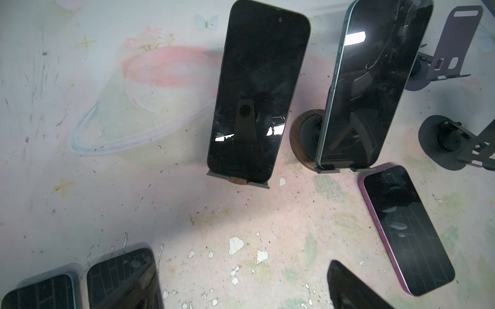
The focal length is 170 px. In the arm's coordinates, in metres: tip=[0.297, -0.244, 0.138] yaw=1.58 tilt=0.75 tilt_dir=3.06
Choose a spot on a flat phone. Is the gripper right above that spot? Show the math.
Flat phone: pixel (404, 227)
Where the gripper would land: (230, 243)
Error right in the picture ≈ 0.230 m
Error up in the picture ≈ 0.017 m
Picture right, in the arm's axes = (cos(yaw), sin(yaw)) = (cos(1.58), sin(1.58)) = (-0.009, 1.000)
Picture up, in the arm's axes = (-sin(yaw), cos(yaw)) = (-1.000, -0.009)
Move = error right · picture right + error up · picture up = 0.230 · (-0.009, 1.000) + 0.017 · (-1.000, -0.009) = (-0.019, 0.230) m
Target = tip + move = (0.297, -0.244) + (-0.019, 0.230) = (0.278, -0.014) m
Length of the move = √((-0.019)² + 0.230²) = 0.231 m
Lined up (within 0.02 m)? 0.231 ≥ 0.02, so no
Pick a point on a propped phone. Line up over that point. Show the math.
Propped phone: pixel (257, 91)
Where the gripper would land: (230, 243)
Error right in the picture ≈ 0.020 m
Error up in the picture ≈ 0.134 m
Picture right, in the arm's axes = (cos(yaw), sin(yaw)) = (cos(1.58), sin(1.58)) = (-0.009, 1.000)
Picture up, in the arm's axes = (-sin(yaw), cos(yaw)) = (-1.000, -0.009)
Move = error right · picture right + error up · picture up = 0.020 · (-0.009, 1.000) + 0.134 · (-1.000, -0.009) = (-0.134, 0.019) m
Target = tip + move = (0.297, -0.244) + (-0.134, 0.019) = (0.163, -0.225) m
Length of the move = √((-0.134)² + 0.019²) = 0.135 m
Lined up already (within 0.02 m)? 0.135 ≥ 0.02, so no
